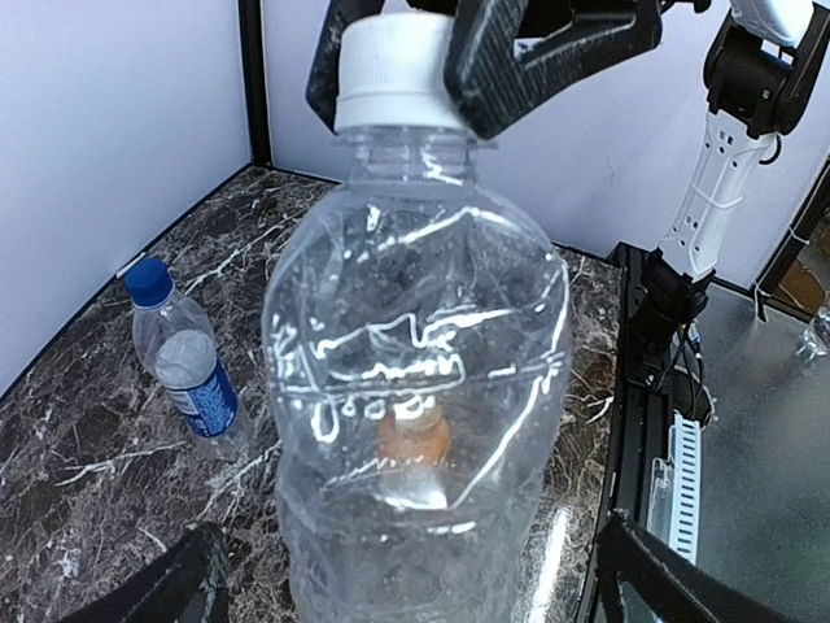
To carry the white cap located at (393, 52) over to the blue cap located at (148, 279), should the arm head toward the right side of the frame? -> no
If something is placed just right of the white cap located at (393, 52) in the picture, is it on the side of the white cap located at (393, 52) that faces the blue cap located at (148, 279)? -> no
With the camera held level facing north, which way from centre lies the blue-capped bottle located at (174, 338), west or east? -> west
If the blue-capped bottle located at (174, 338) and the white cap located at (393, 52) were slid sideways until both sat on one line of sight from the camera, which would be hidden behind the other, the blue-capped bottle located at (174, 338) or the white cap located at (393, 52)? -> the blue-capped bottle
